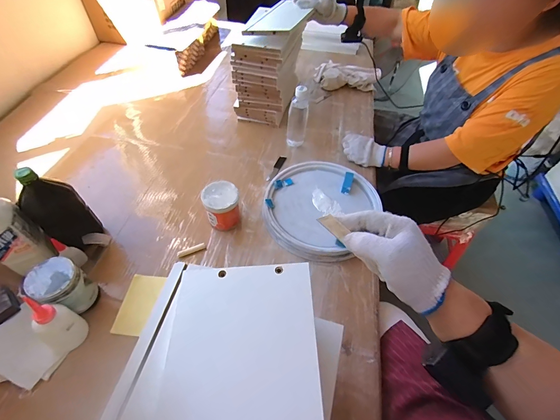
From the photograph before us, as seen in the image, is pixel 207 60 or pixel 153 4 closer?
pixel 153 4

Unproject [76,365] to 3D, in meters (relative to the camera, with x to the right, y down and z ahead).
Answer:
(-0.378, 0.289, 0.547)

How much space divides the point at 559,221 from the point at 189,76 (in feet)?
8.024

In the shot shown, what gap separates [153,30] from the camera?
1315 millimetres

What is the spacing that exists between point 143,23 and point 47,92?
1.625ft

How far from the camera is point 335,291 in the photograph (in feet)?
2.126

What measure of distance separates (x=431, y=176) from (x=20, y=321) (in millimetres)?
1142

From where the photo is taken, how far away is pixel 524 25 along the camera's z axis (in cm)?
70.6

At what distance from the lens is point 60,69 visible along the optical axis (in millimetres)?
1246

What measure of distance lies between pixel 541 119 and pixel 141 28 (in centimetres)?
151.5

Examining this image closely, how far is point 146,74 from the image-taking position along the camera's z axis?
121.5 cm

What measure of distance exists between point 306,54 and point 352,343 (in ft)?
4.591

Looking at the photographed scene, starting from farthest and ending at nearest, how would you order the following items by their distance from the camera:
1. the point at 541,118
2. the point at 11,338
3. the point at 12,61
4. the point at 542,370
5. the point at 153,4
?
the point at 153,4 → the point at 12,61 → the point at 541,118 → the point at 11,338 → the point at 542,370

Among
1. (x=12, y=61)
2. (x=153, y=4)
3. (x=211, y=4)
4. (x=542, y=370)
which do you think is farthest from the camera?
(x=211, y=4)

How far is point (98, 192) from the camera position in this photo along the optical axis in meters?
0.816

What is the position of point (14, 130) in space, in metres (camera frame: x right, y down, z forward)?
(-0.963, -0.287, 1.068)

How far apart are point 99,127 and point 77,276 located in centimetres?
61.7

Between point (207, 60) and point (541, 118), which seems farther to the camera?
point (207, 60)

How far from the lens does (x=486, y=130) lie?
0.757 meters

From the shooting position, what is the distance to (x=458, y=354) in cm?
31.0

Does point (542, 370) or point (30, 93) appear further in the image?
point (30, 93)

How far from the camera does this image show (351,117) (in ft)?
3.547

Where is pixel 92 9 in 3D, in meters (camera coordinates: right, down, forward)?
(-0.821, -0.876, 1.288)
